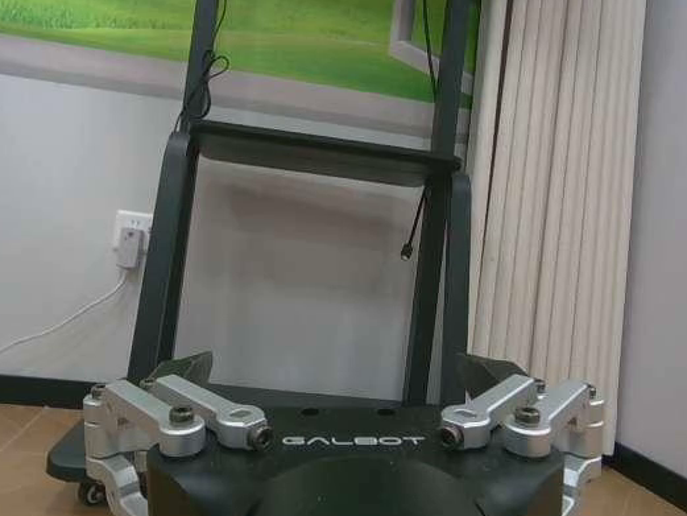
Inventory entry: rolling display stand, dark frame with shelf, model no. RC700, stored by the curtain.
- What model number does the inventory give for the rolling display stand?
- The inventory gives the model number as RC700.
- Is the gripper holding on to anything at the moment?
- No, the gripper's fingers are open and there is nothing between them.
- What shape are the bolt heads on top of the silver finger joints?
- Round
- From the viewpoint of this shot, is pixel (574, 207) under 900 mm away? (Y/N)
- N
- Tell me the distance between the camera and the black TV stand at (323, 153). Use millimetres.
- It's 915 mm away.
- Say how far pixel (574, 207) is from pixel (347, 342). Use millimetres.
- Close to 579 mm.
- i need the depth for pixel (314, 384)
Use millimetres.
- Around 1190 mm.
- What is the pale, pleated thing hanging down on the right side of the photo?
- It is a cream-coloured curtain.
